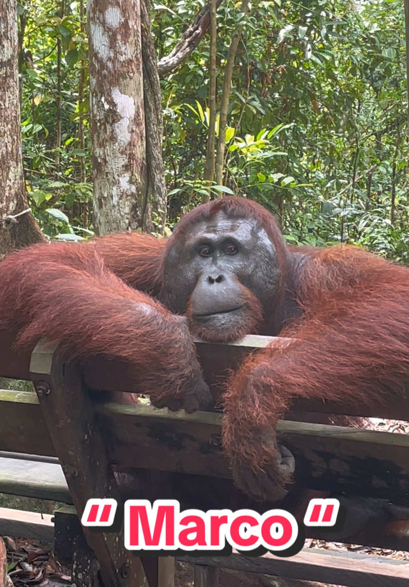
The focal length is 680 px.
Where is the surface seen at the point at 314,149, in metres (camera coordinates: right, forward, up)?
(1.04, 6.40, 1.36)

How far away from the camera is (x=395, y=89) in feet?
20.1

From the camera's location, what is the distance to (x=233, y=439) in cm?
137

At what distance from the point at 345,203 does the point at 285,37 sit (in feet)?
6.16

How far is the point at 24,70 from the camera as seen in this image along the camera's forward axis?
4.92 m

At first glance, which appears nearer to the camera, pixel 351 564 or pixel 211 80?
pixel 351 564

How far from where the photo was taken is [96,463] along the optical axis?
5.16 ft

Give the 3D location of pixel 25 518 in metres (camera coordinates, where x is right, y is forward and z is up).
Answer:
(-0.63, 2.38, -0.79)

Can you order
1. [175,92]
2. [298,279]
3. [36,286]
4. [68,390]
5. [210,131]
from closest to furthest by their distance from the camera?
1. [68,390]
2. [36,286]
3. [298,279]
4. [210,131]
5. [175,92]

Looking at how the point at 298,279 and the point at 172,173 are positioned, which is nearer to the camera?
the point at 298,279

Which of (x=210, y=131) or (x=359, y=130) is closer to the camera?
(x=210, y=131)

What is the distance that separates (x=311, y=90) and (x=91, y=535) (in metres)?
4.65

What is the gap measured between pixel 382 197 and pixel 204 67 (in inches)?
114

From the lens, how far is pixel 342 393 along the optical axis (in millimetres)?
1307

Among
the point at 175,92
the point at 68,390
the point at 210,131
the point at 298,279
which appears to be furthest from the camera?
the point at 175,92

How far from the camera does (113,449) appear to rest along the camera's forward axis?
1587mm

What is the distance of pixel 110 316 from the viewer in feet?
5.39

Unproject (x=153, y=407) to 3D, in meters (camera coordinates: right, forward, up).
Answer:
(-0.11, 1.49, -0.25)

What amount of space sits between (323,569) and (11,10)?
8.32 ft

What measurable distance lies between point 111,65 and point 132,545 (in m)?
2.34

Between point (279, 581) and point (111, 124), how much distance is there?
2.11 metres

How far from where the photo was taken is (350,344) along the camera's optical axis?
1445 millimetres

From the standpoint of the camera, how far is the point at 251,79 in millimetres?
5375
